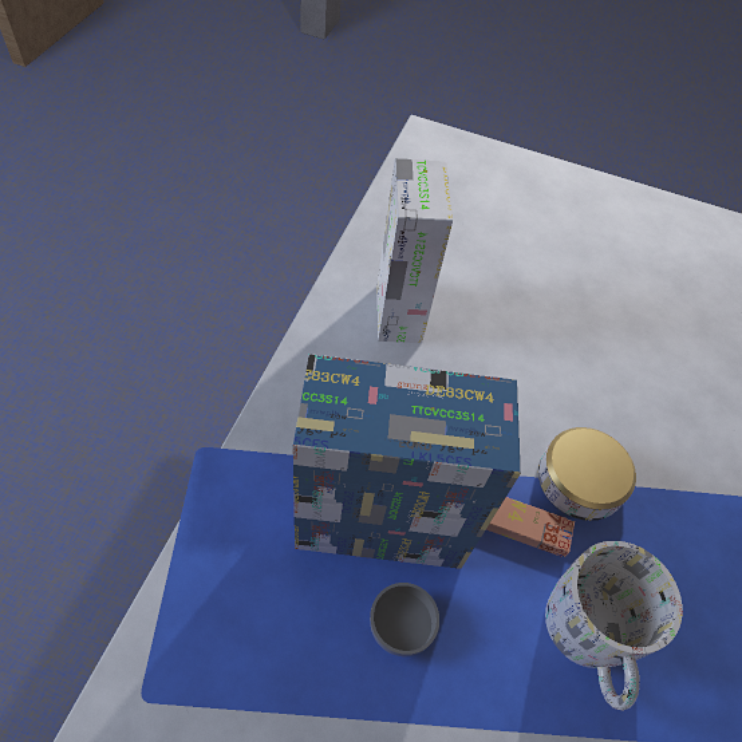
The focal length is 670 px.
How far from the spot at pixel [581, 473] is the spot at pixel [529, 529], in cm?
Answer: 7.2 centimeters
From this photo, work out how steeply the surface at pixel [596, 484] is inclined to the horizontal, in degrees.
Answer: 0 degrees
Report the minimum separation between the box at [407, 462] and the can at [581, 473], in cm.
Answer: 7.6 centimeters
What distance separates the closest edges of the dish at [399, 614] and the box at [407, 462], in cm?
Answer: 2.4 centimeters
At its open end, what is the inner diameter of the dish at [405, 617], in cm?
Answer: 5.2 centimeters
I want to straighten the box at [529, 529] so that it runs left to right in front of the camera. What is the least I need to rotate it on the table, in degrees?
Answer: 19 degrees
